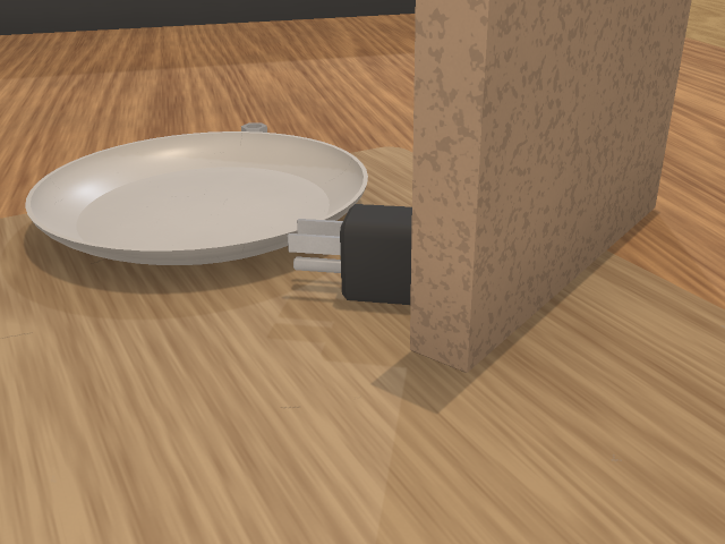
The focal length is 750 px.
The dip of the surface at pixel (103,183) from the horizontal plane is 31 deg.
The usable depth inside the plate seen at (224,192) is 1.3cm.
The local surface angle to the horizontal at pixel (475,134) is 89 deg.
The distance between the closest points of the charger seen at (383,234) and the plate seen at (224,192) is 0.5cm.
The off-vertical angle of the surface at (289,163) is 59 deg.
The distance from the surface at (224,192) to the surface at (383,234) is 12.7cm.
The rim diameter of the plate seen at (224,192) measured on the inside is 13.8cm.
